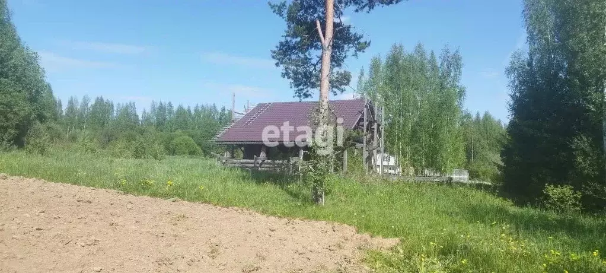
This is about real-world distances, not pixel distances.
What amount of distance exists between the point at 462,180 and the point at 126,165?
2185 cm

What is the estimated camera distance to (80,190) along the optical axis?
8.60 m

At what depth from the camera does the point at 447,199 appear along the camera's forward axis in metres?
12.0

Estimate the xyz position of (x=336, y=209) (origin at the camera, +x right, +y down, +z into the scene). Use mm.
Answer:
(821, 1780, 9484)

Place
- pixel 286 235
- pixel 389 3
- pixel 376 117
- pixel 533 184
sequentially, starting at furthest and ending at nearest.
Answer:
pixel 376 117, pixel 533 184, pixel 389 3, pixel 286 235

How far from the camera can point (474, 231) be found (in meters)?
7.80

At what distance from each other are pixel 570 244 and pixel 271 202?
629 centimetres

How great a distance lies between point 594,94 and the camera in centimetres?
1273

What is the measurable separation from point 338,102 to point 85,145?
14.6 m

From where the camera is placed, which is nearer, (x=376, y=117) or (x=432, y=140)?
(x=376, y=117)

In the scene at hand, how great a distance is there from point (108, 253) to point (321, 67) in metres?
7.81

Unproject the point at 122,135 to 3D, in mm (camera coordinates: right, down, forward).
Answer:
(-25139, -206, 53875)

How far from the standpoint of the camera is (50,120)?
3412 centimetres

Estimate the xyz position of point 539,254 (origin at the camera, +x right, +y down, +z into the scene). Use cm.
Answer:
(365, 181, 596)

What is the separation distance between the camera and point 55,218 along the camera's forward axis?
573 centimetres

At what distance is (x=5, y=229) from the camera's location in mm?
4938

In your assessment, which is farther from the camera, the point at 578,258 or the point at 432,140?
the point at 432,140

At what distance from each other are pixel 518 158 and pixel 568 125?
7.46ft

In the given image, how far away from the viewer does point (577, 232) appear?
8.64 meters

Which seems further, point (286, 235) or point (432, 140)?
point (432, 140)

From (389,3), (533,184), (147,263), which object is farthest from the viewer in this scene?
(533,184)

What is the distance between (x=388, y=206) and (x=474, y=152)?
145 ft

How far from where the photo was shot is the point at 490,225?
8.57 metres
